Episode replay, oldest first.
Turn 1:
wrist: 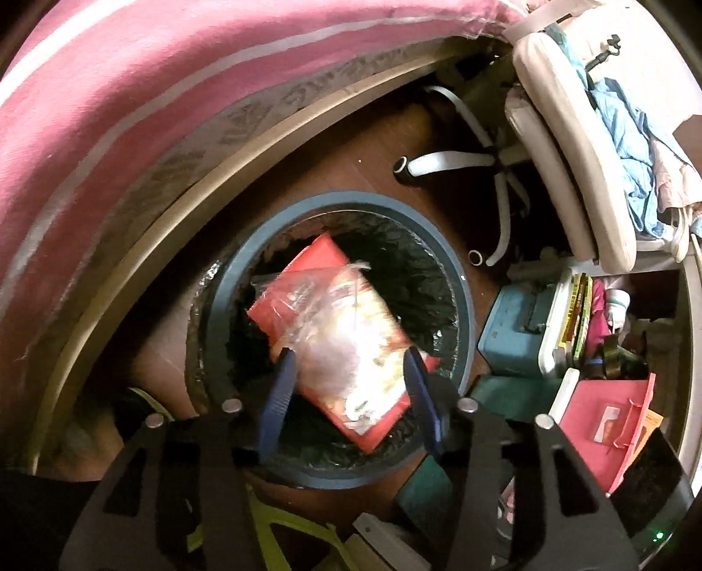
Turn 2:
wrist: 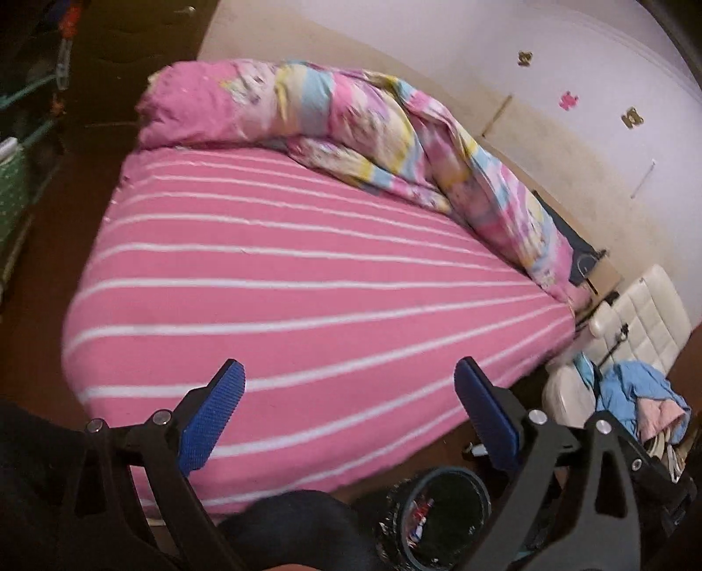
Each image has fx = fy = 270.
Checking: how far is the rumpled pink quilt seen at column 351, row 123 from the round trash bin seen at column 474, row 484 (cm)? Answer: 94.6 centimeters.
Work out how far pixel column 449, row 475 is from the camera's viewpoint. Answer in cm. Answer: 48.1 centimeters.
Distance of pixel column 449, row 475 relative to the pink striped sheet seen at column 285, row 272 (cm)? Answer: 56.7 centimeters.
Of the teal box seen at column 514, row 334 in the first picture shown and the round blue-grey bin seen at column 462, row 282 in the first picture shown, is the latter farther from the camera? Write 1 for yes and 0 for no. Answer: 0
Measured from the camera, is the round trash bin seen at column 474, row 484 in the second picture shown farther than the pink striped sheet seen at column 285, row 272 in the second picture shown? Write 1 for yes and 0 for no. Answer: 1
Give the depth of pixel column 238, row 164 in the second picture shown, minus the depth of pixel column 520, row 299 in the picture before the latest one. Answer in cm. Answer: -18.0 centimeters.
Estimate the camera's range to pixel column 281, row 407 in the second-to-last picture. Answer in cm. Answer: 9.1 centimeters.
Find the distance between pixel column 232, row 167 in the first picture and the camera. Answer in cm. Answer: 21.6 centimeters.
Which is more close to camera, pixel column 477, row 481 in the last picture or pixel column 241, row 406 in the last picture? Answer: Pixel column 241, row 406 in the last picture.
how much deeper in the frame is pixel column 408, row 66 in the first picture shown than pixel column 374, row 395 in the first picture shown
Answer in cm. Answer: 8.6 centimeters.
